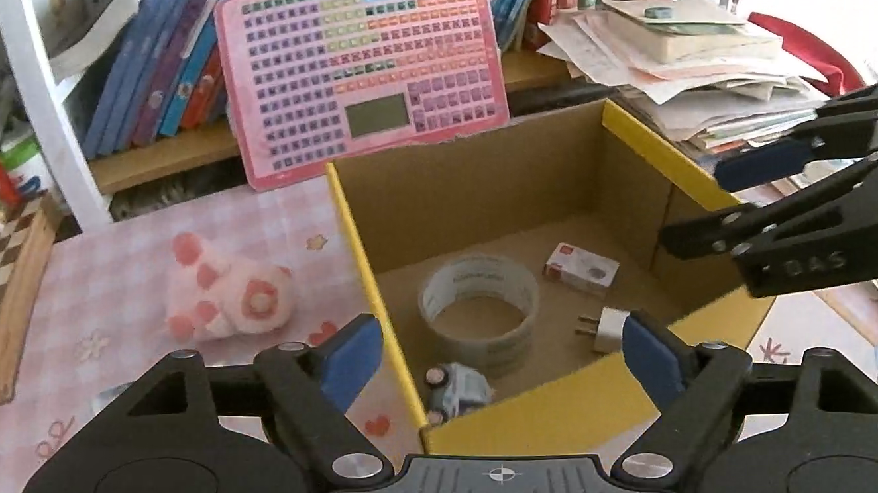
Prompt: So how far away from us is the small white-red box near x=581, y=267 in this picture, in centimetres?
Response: Roughly 39.6 centimetres from the viewpoint.

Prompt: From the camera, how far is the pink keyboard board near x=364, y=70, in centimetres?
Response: Looks like 51.6 centimetres.

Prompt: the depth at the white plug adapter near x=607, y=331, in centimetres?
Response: It's 33.3 centimetres away.

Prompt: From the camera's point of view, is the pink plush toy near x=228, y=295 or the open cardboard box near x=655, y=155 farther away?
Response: The open cardboard box is more distant.

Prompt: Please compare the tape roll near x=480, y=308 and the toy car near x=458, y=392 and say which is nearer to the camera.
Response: That's the toy car.

